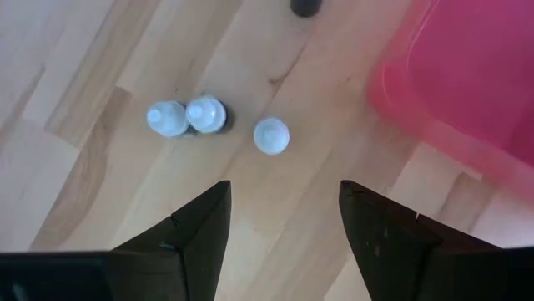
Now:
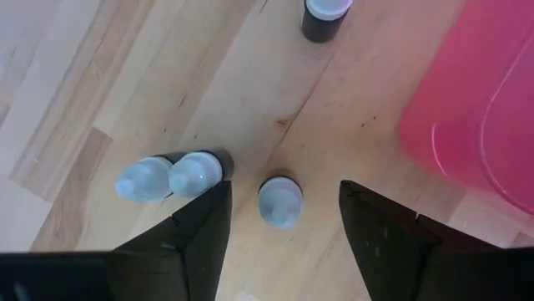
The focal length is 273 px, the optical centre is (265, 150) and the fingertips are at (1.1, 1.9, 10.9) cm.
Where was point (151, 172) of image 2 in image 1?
[172, 108]
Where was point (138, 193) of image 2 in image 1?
[164, 119]
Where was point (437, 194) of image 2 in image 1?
[398, 141]
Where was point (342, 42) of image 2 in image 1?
[323, 16]
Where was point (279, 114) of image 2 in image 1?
[271, 75]
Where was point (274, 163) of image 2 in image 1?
[267, 114]
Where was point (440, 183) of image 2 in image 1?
[401, 133]
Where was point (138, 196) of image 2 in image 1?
[164, 122]
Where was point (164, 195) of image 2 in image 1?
[183, 128]
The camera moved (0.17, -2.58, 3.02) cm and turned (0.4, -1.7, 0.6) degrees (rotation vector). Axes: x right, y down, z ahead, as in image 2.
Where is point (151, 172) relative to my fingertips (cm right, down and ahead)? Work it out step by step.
Same point in image 1: (172, 108)
Lens distortion: small
Corrected for the turn = (172, 108) rotated by (-0.4, 1.7, -0.6) degrees = (181, 111)
Parallax in y = 111 − 172 = -61 px
Pixels from centre = 111 − 150 = -39 px
Depth = (focal length × move down − pixels from centre × move ahead) ÷ parallax = (273 × (-2.58) − (-39) × 3.02) ÷ (-61) = (-704.34 − (-117.78)) ÷ (-61) = -586.56 ÷ (-61) = 9.6 cm
Right of the camera = (x − centre x) × depth ÷ focal length = (151 − 265) × 9.6 ÷ 273 = -4.0 cm
Down from the camera = (y − centre y) × depth ÷ focal length = (172 − 150) × 9.6 ÷ 273 = 0.8 cm
Offset = (right, down, depth) − fingertips = (-4.0, 0.8, 9.6) − (1.1, 1.9, 10.9) = (-5.1, -1.1, -1.3) cm
Between the fingers? no
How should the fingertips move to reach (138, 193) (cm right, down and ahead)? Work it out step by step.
Same point in image 1: (164, 119)
Lens distortion: small
Corrected for the turn = (164, 119) rotated by (-0.4, 1.7, -0.6) degrees = (173, 122)
Parallax in y = 122 − 193 = -71 px
Pixels from centre = 122 − 150 = -28 px
Depth = (focal length × move down − pixels from centre × move ahead) ÷ parallax = (273 × (-2.58) − (-28) × 3.02) ÷ (-71) = (-704.34 − (-84.56)) ÷ (-71) = -619.78 ÷ (-71) = 8.7 cm
Right of the camera = (x − centre x) × depth ÷ focal length = (138 − 265) × 8.7 ÷ 273 = -4.0 cm
Down from the camera = (y − centre y) × depth ÷ focal length = (193 − 150) × 8.7 ÷ 273 = 1.4 cm
Offset = (right, down, depth) − fingertips = (-4.0, 1.4, 8.7) − (1.1, 1.9, 10.9) = (-5.1, -0.5, -2.2) cm
Between the fingers? no
